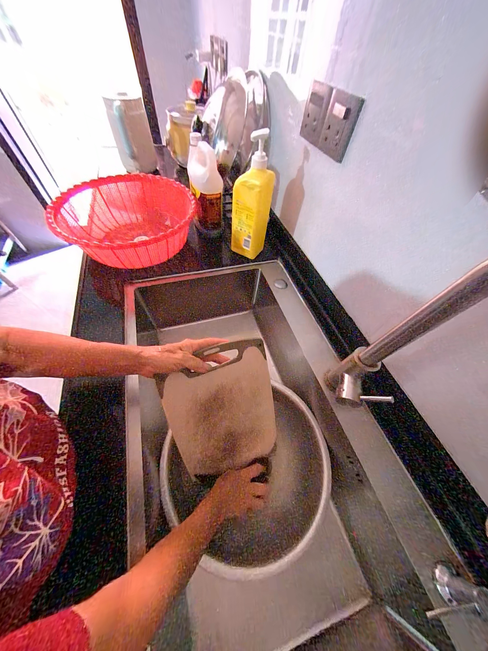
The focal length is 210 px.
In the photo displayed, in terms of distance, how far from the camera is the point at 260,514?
416 mm

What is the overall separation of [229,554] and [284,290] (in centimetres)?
56.3

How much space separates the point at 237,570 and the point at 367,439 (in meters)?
0.32

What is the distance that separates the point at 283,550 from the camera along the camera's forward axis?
37.1 centimetres

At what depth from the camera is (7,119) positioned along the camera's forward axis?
135.1 cm

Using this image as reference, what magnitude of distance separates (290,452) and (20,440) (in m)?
0.47

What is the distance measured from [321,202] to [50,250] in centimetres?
216.9

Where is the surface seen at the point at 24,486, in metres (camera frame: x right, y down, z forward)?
(-0.205, 0.150, 0.196)

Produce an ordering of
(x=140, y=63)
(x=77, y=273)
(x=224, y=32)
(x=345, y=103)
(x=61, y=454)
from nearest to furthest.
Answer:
(x=61, y=454), (x=345, y=103), (x=224, y=32), (x=140, y=63), (x=77, y=273)

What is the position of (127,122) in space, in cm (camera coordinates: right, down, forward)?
(-45.8, -79.8, 82.5)

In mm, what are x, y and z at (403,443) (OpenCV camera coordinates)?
(285, 211, 375)

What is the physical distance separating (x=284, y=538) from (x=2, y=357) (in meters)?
0.53

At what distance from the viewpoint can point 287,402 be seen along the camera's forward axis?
0.53 meters

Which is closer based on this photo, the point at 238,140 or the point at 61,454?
the point at 61,454

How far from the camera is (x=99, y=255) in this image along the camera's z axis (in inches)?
19.58

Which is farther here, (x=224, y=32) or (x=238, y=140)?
(x=224, y=32)

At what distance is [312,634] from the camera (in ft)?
1.22

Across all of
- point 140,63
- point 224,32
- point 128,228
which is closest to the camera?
point 128,228

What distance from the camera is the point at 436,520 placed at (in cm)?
31.8

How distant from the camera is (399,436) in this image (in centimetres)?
38.0

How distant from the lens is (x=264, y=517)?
1.352ft

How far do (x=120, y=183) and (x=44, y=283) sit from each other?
1.66 m
